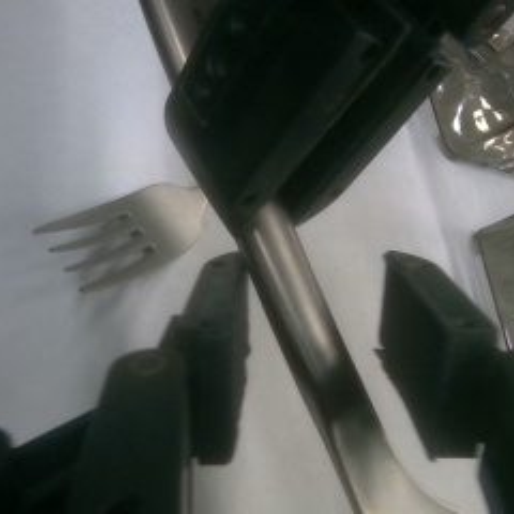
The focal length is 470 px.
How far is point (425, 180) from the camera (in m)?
0.240
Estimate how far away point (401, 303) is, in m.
0.088
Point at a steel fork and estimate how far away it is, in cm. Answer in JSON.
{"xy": [125, 228], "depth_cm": 13.8}
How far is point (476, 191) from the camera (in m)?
0.267
